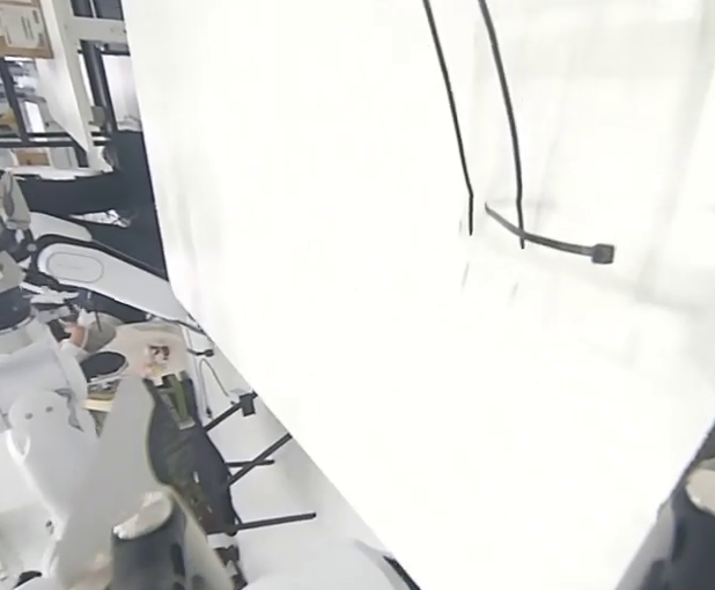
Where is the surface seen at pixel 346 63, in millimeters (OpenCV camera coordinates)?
(0, -121, 291)

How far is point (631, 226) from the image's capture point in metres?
0.156

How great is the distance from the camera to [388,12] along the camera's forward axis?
9.91 inches

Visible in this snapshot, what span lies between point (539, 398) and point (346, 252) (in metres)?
0.164

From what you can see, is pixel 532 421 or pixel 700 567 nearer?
pixel 700 567

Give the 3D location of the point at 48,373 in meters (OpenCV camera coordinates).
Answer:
(-0.328, 0.090, 0.622)

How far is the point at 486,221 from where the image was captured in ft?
0.707

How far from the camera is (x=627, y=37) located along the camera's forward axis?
0.496 feet

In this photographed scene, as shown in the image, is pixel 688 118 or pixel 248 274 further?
pixel 248 274

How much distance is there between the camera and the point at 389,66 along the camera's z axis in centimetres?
25.8

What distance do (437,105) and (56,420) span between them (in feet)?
1.880

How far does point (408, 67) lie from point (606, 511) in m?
0.209

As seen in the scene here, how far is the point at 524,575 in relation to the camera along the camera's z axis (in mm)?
226

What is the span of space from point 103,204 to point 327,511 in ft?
5.755

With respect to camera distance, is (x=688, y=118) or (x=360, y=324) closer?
(x=688, y=118)

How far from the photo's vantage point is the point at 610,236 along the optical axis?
16.4 cm

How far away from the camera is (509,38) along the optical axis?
19.1 cm

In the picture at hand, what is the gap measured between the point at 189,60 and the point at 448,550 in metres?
0.463

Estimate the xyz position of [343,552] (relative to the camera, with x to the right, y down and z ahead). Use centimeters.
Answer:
(-0.9, 33.0, 64.3)

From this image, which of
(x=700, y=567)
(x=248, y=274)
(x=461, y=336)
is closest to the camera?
(x=700, y=567)

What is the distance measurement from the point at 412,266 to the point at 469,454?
10.0 centimetres

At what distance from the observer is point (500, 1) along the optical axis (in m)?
0.192

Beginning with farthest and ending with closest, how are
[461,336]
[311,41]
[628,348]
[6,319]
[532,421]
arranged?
[6,319] → [311,41] → [461,336] → [532,421] → [628,348]
